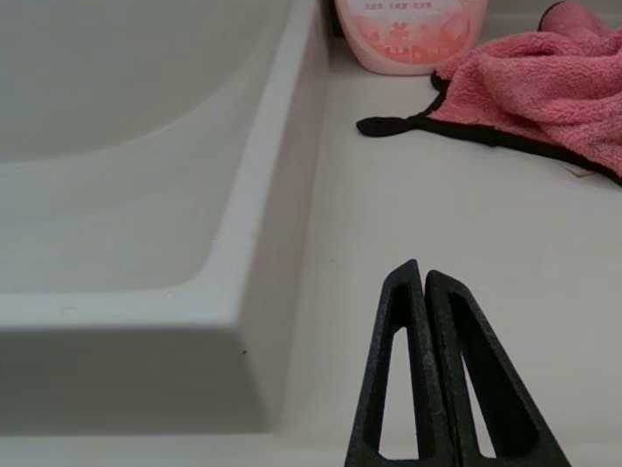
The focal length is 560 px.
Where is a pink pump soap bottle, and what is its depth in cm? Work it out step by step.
Position in the image: (409, 29)
Edges: (345, 33), (478, 33)
Span in pixels = 478 − 345 = 133 px
Real span ≈ 9.3 cm
Depth = focal length × real span / span in pixels = 560 × 9.3 / 133 = 39.2 cm
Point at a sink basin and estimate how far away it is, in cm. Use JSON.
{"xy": [103, 119], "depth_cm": 41.7}
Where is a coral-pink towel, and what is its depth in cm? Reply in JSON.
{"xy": [580, 94], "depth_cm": 30.1}
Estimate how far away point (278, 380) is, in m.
0.200
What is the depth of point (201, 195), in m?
0.346
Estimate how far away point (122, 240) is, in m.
0.335
